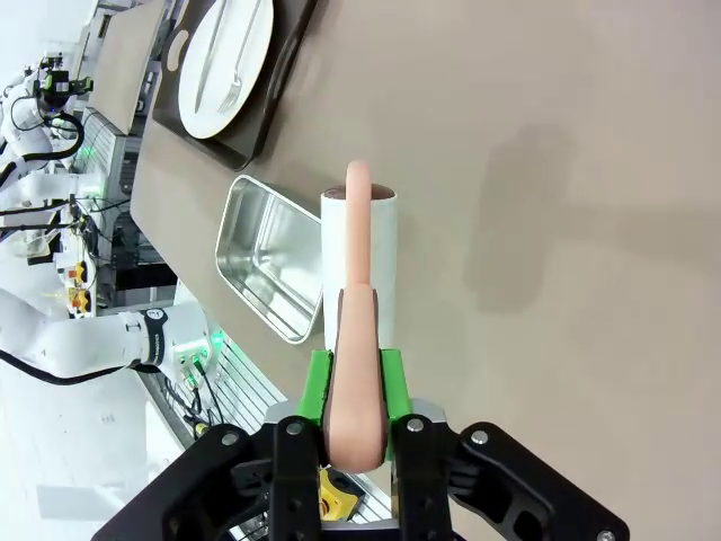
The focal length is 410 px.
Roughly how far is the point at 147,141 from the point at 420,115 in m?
0.673

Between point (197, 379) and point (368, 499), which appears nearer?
point (368, 499)

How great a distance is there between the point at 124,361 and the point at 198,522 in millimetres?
799

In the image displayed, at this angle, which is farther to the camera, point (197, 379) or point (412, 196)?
point (197, 379)

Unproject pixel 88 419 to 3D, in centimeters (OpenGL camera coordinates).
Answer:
(-210.3, -108.7, -250.1)

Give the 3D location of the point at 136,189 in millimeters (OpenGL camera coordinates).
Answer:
(-501, 196, -797)

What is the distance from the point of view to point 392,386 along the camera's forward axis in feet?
0.423

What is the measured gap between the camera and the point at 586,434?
10.51 inches

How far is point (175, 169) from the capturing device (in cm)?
65.9

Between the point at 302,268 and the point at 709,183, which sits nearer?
the point at 709,183

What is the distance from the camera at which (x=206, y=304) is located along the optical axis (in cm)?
60.3

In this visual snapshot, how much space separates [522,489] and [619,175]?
24.7cm

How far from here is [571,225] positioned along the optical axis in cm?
27.0

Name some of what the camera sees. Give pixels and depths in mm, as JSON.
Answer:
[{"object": "roller", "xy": [358, 253], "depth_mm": 172}]

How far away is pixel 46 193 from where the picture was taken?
138.3 cm

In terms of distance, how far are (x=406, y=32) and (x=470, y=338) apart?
0.293m

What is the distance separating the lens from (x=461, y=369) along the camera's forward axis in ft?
1.107

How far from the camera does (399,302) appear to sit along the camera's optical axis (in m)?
0.374
